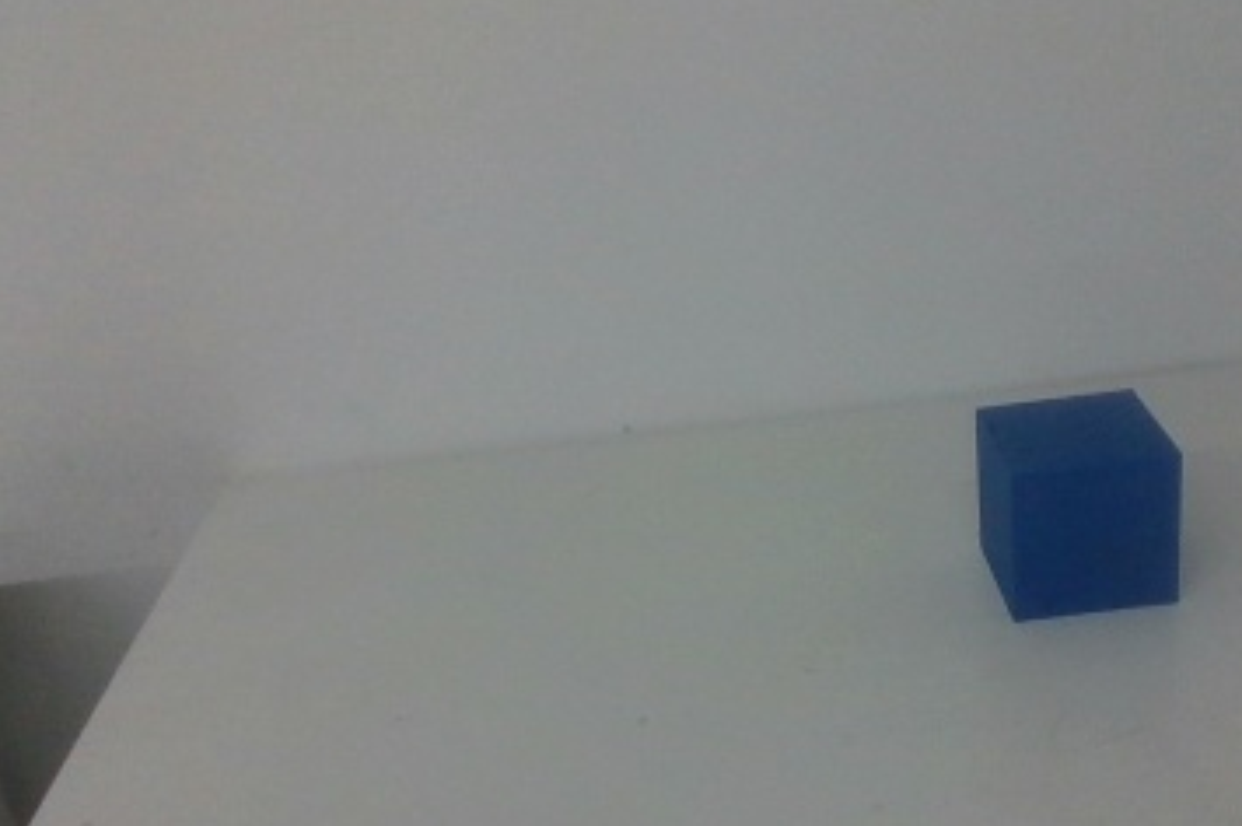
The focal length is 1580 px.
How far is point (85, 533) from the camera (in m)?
0.680
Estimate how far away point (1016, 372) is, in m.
0.649
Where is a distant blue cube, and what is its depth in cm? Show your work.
Location: (1072, 505)
Opposite edges: (1068, 396), (1094, 611)
Size in the image = √((1094 − 1068)² + (611 − 396)²) = 217 px
Physical size ≈ 7.0 cm
Depth = focal length × physical size / size in the image = 1580 × 7.0 / 217 = 51.0 cm
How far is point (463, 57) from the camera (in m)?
0.588
